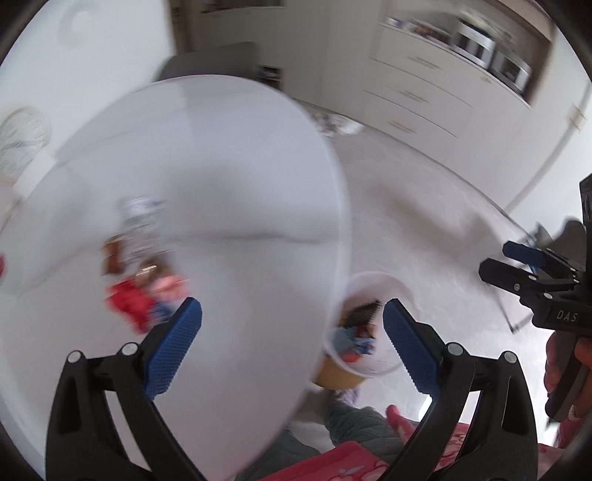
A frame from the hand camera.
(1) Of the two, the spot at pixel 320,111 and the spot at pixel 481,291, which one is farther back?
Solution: The spot at pixel 320,111
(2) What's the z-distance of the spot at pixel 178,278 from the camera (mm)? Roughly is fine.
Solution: About 258 millimeters
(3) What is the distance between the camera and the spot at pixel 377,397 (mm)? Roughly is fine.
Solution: About 786 millimeters
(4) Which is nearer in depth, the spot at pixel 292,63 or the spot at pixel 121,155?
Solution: The spot at pixel 121,155
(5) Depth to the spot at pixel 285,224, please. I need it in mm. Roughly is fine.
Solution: About 312 millimeters
